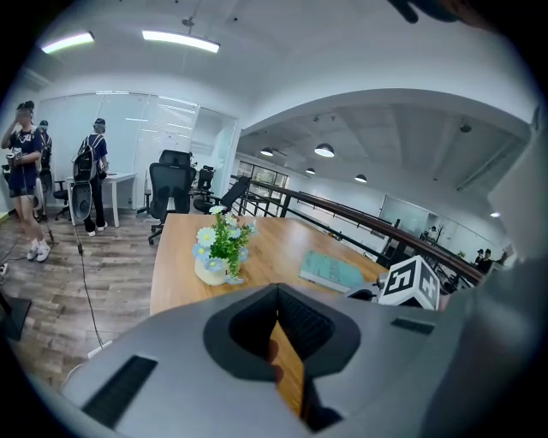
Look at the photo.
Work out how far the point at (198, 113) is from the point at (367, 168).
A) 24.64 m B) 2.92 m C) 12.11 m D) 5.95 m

D) 5.95 m

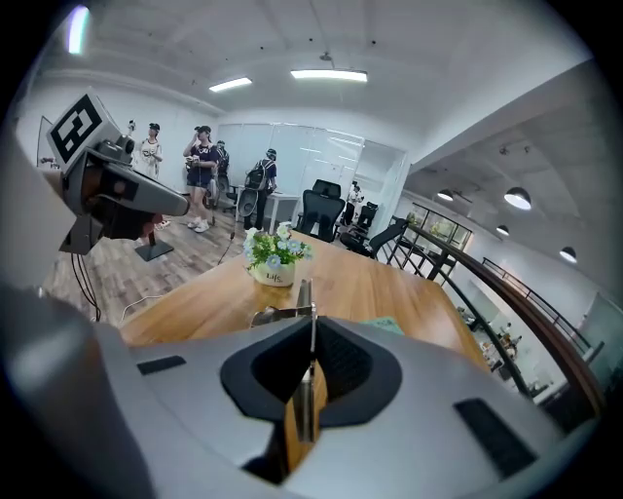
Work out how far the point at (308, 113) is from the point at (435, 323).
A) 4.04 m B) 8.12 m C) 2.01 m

A) 4.04 m

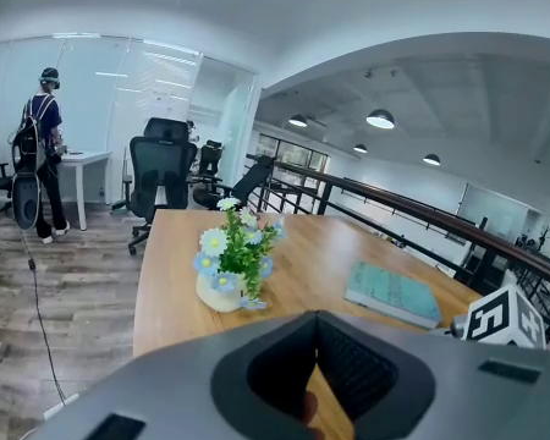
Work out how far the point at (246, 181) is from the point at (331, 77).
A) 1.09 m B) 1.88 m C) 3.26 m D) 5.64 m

C) 3.26 m

